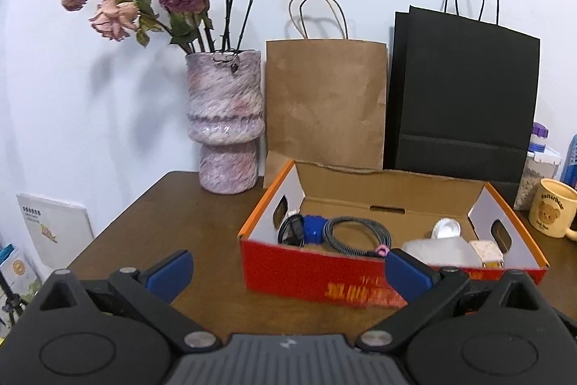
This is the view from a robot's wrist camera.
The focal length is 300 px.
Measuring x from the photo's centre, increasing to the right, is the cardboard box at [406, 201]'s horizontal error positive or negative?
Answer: positive
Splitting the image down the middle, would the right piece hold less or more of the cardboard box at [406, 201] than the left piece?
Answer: more
